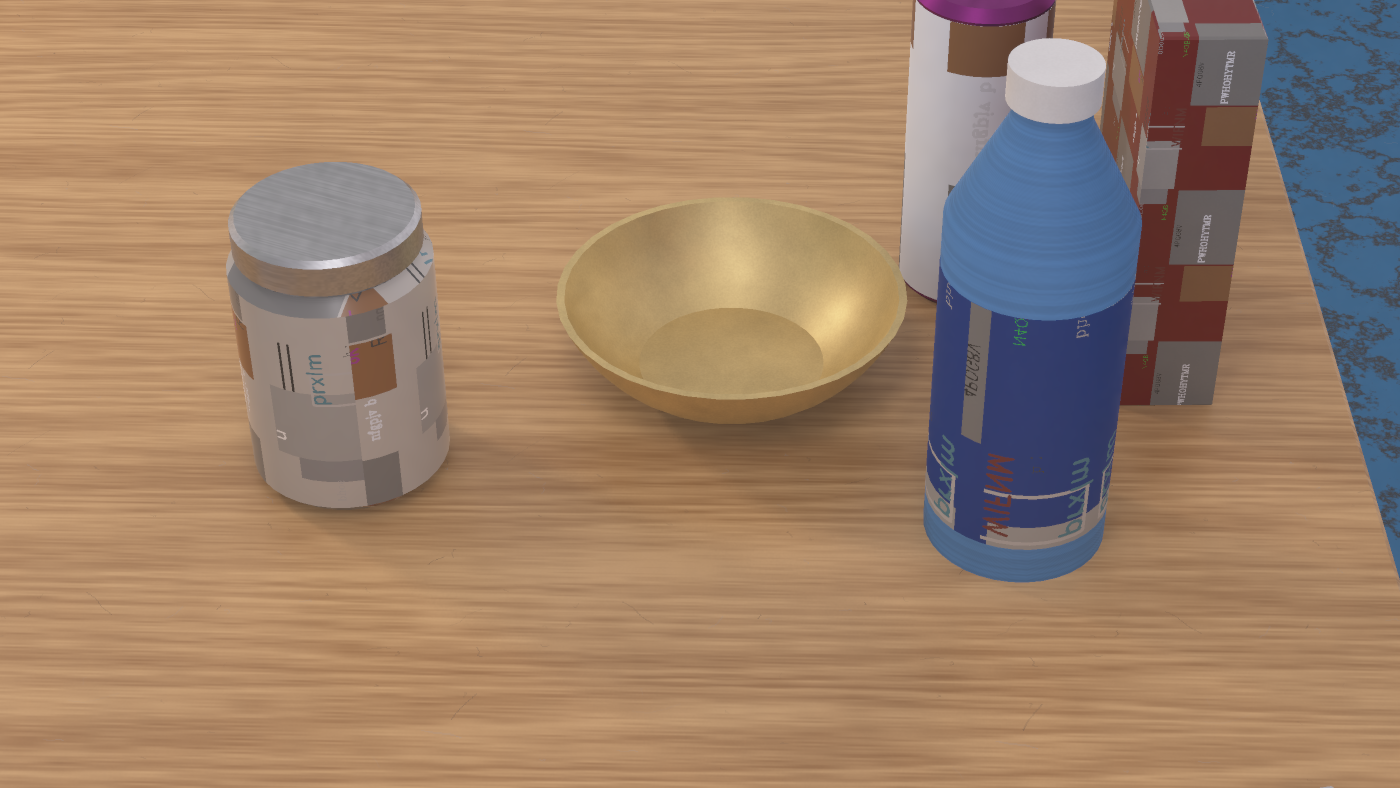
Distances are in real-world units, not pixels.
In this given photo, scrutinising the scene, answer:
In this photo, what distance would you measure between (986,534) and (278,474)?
250mm

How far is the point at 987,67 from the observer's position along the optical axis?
0.896 metres

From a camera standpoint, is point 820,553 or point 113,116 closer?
point 820,553

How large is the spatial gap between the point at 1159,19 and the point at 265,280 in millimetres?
315

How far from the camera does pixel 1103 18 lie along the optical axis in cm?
115.5

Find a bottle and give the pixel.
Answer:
(1032, 329)

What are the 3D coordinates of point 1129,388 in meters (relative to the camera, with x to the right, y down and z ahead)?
(0.161, -0.002, 0.912)

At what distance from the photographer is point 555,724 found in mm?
787

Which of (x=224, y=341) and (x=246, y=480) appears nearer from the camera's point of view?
(x=246, y=480)

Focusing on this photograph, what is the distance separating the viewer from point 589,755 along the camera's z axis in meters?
0.776

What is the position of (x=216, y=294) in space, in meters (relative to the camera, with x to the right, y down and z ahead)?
(-0.194, -0.040, 0.979)

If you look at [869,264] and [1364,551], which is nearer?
[1364,551]

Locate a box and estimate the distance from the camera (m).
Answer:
(1182, 178), 0.855 m

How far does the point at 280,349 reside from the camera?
82.5 centimetres

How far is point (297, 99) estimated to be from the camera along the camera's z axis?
1100 millimetres

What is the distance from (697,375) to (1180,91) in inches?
8.39

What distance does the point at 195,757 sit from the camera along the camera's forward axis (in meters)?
0.776

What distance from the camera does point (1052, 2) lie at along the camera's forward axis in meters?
0.898

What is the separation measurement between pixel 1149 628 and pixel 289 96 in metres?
0.488
